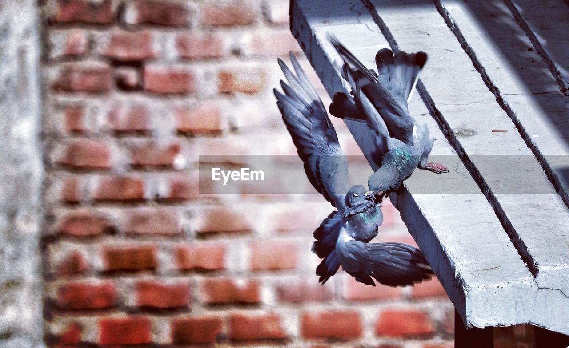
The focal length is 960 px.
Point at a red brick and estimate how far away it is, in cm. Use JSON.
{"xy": [331, 325], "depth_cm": 340.9}
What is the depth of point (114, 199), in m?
3.409
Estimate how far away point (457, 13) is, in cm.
325.1
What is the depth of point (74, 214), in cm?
341.5
